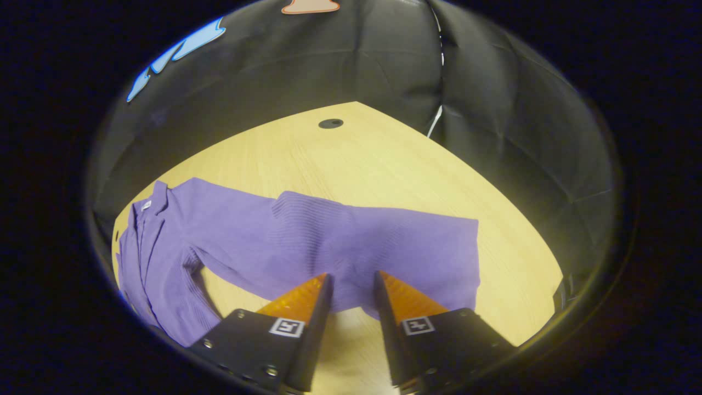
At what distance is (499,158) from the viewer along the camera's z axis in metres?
0.35

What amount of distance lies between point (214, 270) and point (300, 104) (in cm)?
48.8

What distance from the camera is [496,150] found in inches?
13.70

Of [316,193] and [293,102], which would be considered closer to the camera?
[316,193]

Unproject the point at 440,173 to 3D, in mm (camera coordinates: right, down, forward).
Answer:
(125, -46, 226)

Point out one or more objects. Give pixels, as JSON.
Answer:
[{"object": "creased black cloth wall", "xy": [493, 109]}, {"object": "purple ribbed-knit garment", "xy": [164, 258]}]

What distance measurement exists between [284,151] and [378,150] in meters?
0.16

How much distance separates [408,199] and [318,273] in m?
0.13

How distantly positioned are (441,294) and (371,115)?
41.7 cm

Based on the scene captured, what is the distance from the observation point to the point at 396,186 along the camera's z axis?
213 millimetres

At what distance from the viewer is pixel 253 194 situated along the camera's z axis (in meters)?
0.21

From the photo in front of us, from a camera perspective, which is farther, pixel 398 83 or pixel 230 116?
pixel 398 83

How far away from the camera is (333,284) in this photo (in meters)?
0.13

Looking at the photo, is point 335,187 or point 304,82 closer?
point 335,187

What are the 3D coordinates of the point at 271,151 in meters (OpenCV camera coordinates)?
(-0.148, -0.105, 0.289)

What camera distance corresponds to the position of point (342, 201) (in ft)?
0.66

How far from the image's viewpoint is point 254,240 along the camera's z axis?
162mm

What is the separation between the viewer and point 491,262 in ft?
0.44
